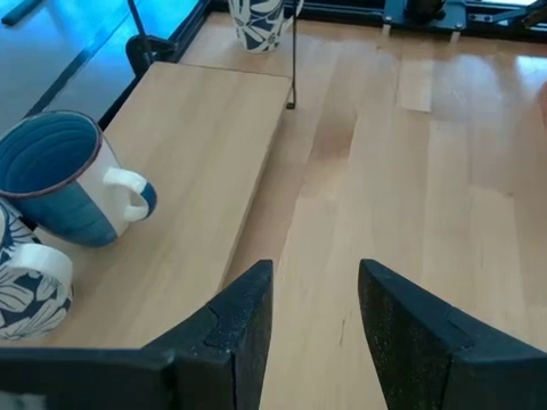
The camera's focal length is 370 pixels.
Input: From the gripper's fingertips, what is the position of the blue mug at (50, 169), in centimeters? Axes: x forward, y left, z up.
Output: (20.5, 20.7, 5.3)
